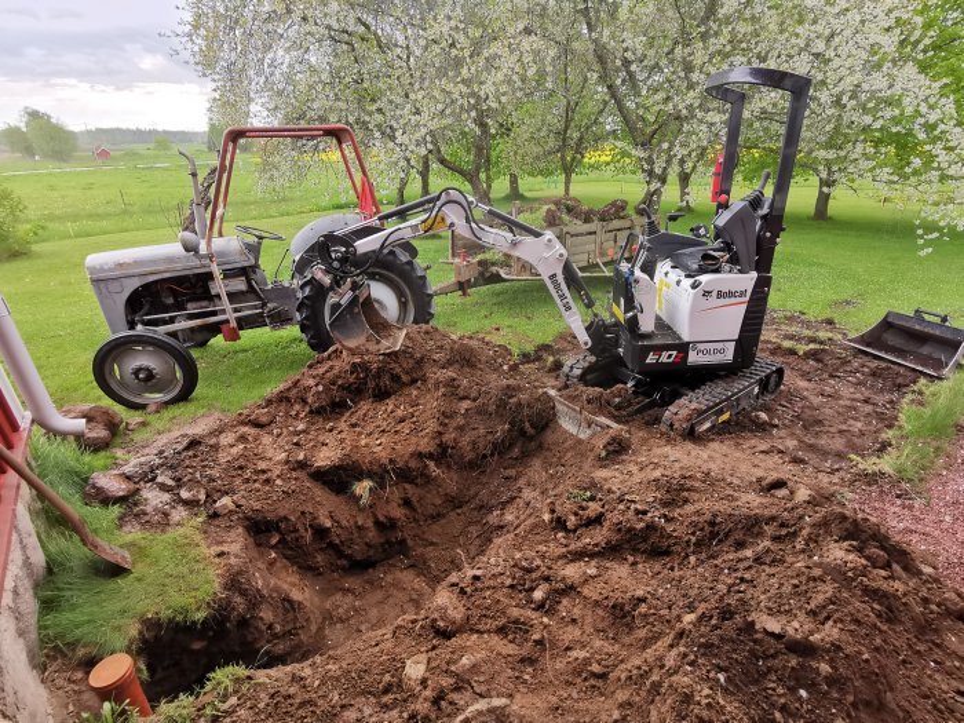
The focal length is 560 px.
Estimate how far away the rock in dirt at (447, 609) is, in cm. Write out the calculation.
Edge pixels: (447, 588), (447, 637)
Actual size ≈ 25.7 cm
Size in pixels = 637 − 588 = 49 px
Distance from the camera = focal length × actual size ÷ size in pixels = 560 × 25.7 ÷ 49 = 293.7 cm
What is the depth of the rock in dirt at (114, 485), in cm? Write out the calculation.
Edge pixels: (84, 493), (137, 487)
Actual size ≈ 39.9 cm
Size in pixels = √((137 − 84)² + (493 − 487)²) = 53 px
Distance from the camera = focal length × actual size ÷ size in pixels = 560 × 39.9 ÷ 53 = 421.6 cm
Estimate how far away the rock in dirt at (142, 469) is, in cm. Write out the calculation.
Edge pixels: (126, 478), (156, 456)
Actual size ≈ 29.4 cm
Size in pixels = √((156 − 126)² + (478 − 456)²) = 37 px
Distance from the camera = focal length × actual size ÷ size in pixels = 560 × 29.4 ÷ 37 = 445.0 cm
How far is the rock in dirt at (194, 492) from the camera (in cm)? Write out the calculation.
Edge pixels: (178, 493), (207, 493)
Actual size ≈ 21.3 cm
Size in pixels = 207 − 178 = 29 px
Distance from the camera = focal length × actual size ÷ size in pixels = 560 × 21.3 ÷ 29 = 411.3 cm
